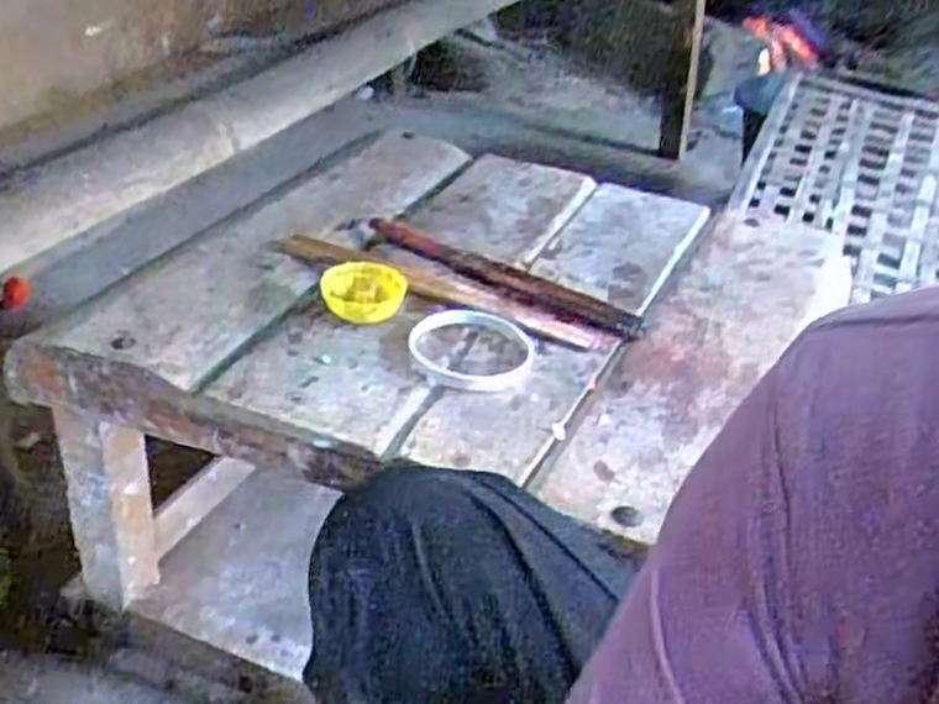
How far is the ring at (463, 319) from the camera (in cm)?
68.7
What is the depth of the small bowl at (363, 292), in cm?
71.9
